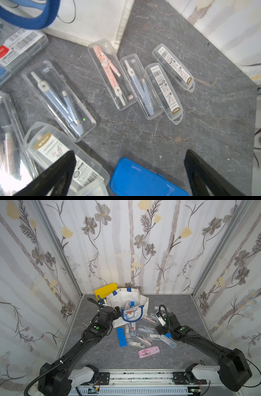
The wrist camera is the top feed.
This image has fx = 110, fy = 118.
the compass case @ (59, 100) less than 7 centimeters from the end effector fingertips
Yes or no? No
